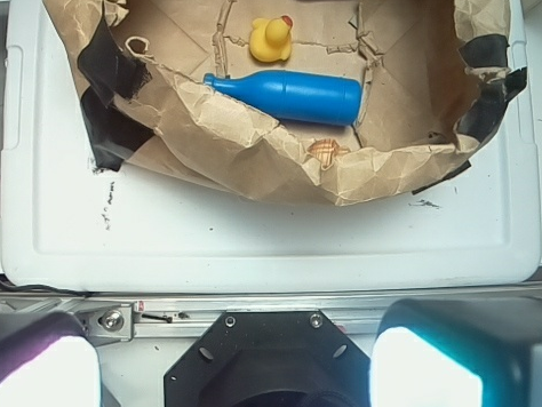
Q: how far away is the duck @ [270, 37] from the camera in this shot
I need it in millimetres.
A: 266 millimetres
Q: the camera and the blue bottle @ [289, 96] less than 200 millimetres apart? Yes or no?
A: no
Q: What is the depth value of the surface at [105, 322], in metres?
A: 0.261 metres
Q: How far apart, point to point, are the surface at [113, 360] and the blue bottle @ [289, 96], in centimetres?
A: 22.9 centimetres
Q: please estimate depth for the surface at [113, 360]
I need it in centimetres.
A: 26.3 centimetres
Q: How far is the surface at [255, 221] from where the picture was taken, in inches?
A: 10.8 inches
